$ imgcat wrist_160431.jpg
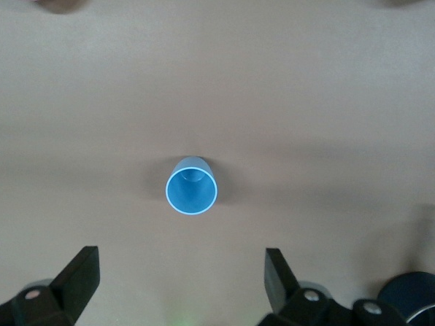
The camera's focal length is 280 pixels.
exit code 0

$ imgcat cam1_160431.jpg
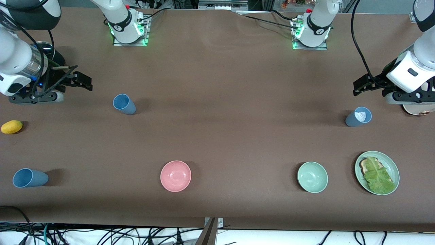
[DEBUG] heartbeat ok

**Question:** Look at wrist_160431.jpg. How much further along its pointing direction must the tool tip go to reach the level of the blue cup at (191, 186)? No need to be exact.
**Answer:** 14 inches

